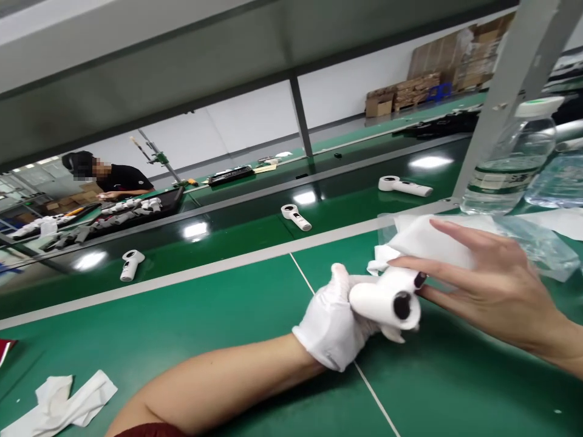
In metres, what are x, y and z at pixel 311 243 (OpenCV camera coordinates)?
(0.039, 0.071, 0.433)

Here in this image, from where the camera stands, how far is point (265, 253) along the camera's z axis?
0.41m

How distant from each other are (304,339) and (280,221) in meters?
0.42

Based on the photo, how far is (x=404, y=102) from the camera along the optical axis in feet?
19.21

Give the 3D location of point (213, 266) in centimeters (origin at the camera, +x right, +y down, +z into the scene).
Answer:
(-16.8, 13.8, 38.7)

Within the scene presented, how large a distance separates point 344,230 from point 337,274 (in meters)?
0.23

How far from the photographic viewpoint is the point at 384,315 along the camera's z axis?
0.18m

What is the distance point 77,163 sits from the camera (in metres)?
0.99

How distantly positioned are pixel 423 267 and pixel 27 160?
1.40 m

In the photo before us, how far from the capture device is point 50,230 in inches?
36.95

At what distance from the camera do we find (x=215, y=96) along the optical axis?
0.77 m

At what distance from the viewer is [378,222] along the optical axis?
0.47 m

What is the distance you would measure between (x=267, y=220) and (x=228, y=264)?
0.769ft

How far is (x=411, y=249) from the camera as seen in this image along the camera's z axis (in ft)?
0.75

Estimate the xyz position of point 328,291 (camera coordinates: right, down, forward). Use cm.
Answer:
(3.7, 10.2, 21.5)

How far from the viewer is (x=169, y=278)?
1.206ft

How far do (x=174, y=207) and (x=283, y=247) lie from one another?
2.293 ft
